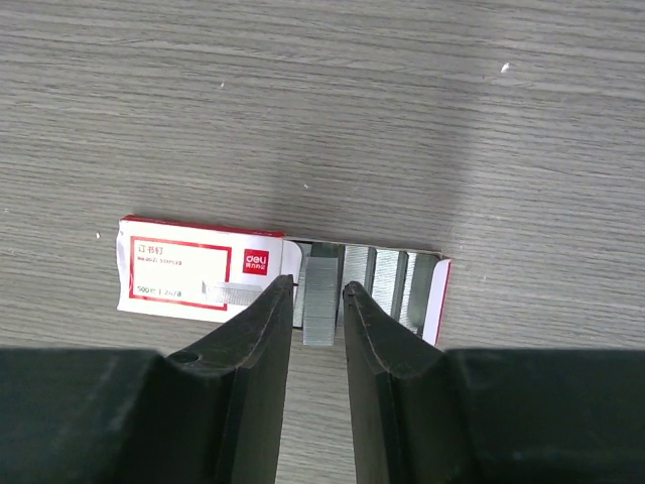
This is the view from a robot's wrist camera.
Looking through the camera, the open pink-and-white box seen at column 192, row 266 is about 16.1 cm away.
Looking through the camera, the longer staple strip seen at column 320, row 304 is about 15.6 cm away.
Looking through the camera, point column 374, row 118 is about 15.9 cm away.
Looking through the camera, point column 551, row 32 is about 15.1 cm away.
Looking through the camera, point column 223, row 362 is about 7.3 cm away.
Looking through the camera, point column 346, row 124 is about 16.0 cm away.
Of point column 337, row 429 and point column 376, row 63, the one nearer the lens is point column 376, row 63.
